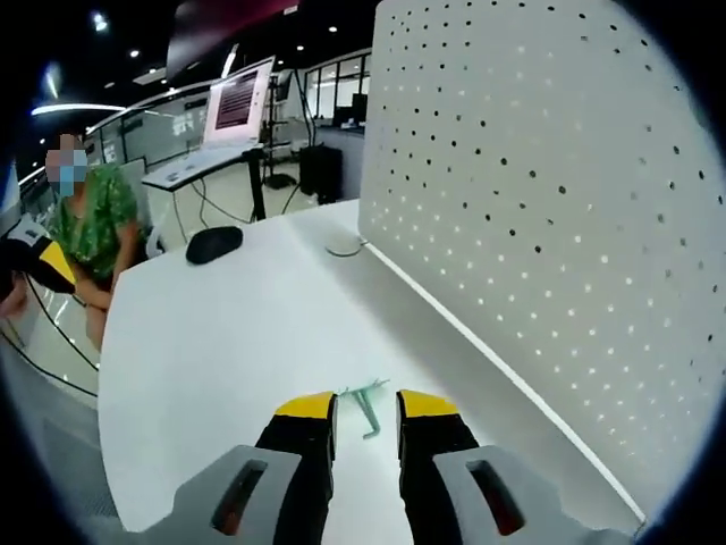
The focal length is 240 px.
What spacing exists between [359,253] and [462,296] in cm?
16.5

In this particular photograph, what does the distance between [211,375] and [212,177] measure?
171.75 inches

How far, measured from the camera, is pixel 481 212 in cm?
18.4

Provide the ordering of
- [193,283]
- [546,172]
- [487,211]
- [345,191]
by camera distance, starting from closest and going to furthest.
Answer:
[546,172]
[487,211]
[193,283]
[345,191]

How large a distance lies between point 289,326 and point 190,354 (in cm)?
11.6

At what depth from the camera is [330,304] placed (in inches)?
10.41

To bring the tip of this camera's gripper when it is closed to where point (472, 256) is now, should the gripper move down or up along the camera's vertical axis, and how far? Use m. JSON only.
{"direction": "up", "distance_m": 0.078}

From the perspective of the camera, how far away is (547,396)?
0.164 metres

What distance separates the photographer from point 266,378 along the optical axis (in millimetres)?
186

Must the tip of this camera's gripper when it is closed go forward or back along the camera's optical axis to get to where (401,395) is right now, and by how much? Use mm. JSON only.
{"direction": "back", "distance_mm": 26}

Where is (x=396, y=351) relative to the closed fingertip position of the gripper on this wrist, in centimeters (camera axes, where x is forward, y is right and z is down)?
(9.6, 1.7, 1.3)

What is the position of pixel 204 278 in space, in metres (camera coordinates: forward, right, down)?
(0.275, -0.222, -0.003)

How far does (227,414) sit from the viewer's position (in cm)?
15.3

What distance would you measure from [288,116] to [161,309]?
532.4 cm

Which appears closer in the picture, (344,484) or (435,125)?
(344,484)

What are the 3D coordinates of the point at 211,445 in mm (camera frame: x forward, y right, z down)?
(128, -125, 132)

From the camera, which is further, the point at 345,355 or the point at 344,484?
the point at 345,355

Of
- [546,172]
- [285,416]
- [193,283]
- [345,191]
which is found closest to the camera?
[285,416]

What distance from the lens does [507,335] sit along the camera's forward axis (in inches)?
7.74

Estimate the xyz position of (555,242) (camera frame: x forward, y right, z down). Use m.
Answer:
(0.135, 0.139, -0.028)

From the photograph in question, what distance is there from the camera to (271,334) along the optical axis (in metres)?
0.224

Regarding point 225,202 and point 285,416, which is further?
point 225,202

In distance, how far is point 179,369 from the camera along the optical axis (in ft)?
0.564

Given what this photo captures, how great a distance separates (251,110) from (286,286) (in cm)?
48.6

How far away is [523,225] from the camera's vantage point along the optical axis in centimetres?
15.4

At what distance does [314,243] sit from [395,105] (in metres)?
0.229

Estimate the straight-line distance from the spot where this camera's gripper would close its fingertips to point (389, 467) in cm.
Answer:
8.4
